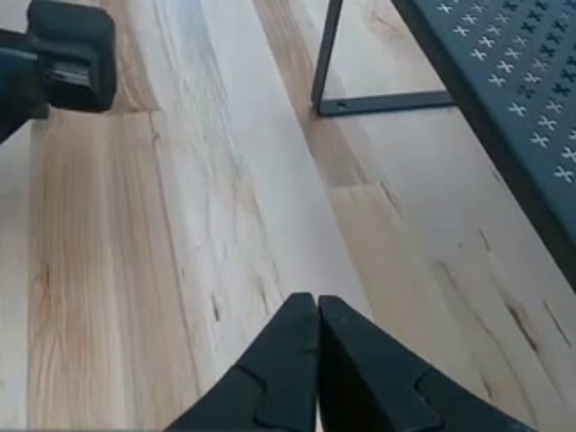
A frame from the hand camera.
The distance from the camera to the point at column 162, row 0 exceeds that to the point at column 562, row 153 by 262 millimetres.
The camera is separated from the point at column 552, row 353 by 305 millimetres.
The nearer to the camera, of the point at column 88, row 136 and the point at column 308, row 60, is the point at column 88, row 136.
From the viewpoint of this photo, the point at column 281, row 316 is 93 millimetres away.
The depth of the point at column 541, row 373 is 297 millimetres.
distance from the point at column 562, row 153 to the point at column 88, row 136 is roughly 273 millimetres
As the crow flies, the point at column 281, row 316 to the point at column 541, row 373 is 251 millimetres.
